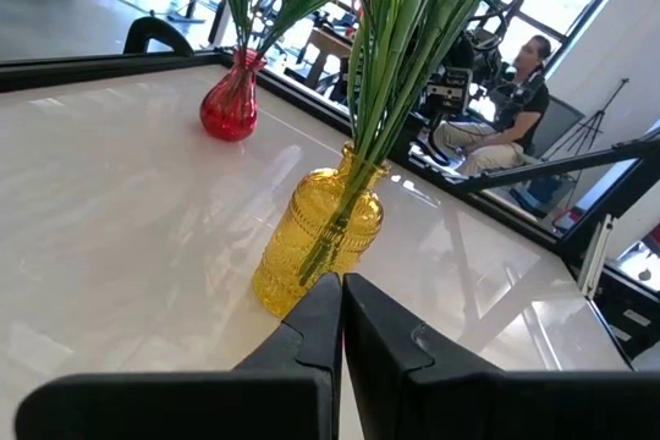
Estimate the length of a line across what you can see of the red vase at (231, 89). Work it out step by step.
True size ≈ 10.1 cm
Edge pixels: (224, 140), (237, 52)
Apparent size = √((237 - 224)² + (140 - 52)²) = 89 px
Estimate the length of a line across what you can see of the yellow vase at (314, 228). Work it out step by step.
True size ≈ 5.8 cm
Edge pixels: (286, 209), (358, 260)
Apparent size = √((358 - 286)² + (260 - 209)²) = 88 px
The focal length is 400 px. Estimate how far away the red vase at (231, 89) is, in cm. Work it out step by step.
Depth = focal length × true size / apparent size = 400 × 10.1 / 89 = 45.4 cm
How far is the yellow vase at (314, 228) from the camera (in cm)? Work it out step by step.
Depth = focal length × true size / apparent size = 400 × 5.8 / 88 = 26.4 cm
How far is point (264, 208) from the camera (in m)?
0.40
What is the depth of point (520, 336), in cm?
42.9
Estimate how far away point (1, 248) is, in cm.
23.5
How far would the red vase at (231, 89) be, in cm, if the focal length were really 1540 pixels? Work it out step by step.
Depth = focal length × true size / apparent size = 1540 × 10.1 / 89 = 174.8 cm
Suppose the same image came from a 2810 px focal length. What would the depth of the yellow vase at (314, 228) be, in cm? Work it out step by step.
Depth = focal length × true size / apparent size = 2810 × 5.8 / 88 = 185.2 cm
